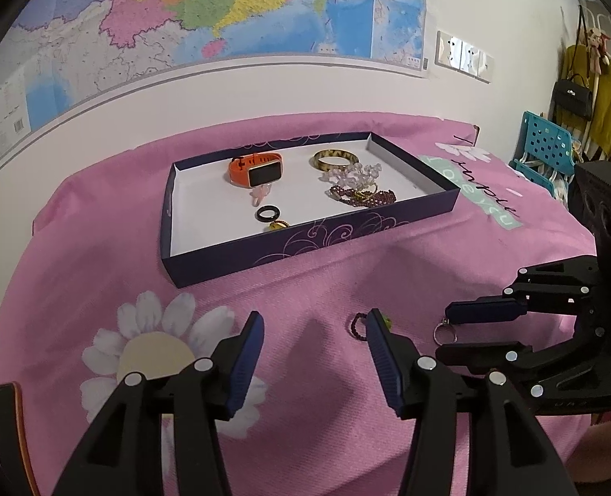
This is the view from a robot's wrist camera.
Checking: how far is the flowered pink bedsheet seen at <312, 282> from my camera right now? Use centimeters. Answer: 18.3cm or so.
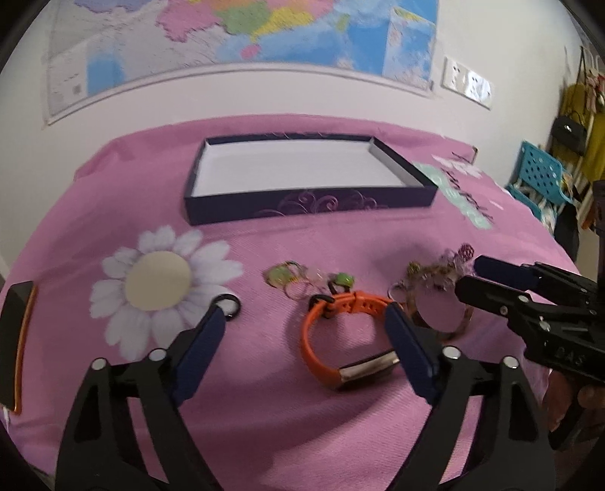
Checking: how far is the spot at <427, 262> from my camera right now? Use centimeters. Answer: 20.1cm or so.
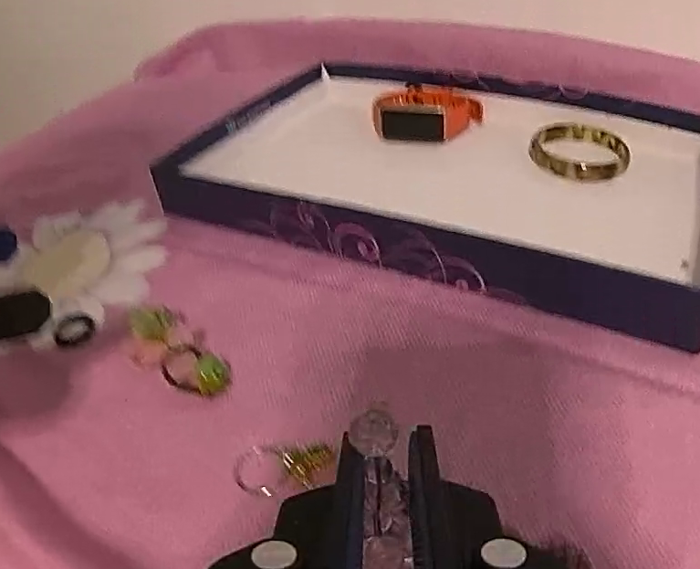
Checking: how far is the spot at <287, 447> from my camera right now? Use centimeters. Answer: 18.6cm or so.
